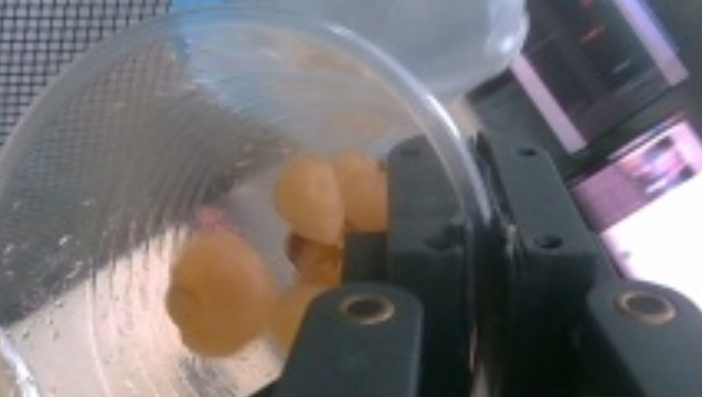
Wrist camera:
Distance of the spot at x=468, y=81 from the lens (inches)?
8.8in or so.

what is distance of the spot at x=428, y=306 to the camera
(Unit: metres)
Maybe 0.080m.

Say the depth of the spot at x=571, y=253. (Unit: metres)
The camera is 0.074m from the spot at x=571, y=253.

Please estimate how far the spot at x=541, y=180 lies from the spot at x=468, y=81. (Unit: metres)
0.137m or so.

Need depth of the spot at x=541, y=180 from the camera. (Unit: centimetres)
9.2cm.

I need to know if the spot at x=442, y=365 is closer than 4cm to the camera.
no

